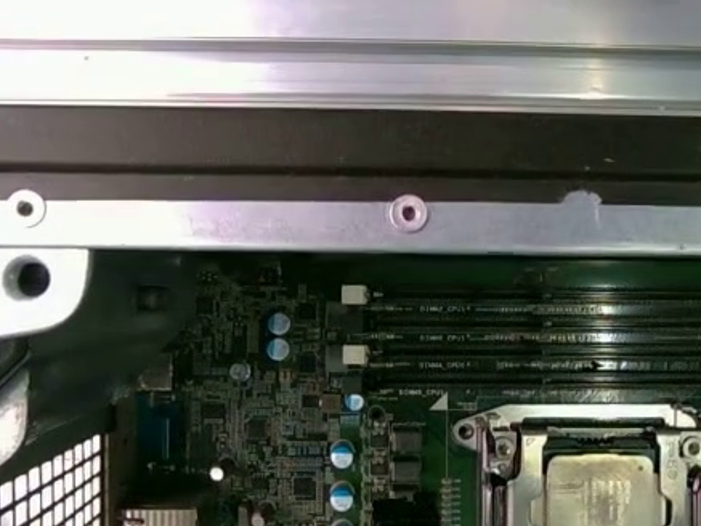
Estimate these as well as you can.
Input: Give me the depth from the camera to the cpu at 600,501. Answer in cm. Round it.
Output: 22 centimetres
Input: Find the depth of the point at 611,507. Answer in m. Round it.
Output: 0.22 metres
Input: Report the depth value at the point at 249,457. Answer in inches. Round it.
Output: 9 inches
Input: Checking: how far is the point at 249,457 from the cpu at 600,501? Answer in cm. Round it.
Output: 13 centimetres
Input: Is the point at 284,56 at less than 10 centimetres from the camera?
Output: no
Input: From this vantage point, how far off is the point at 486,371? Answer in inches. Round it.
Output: 9 inches
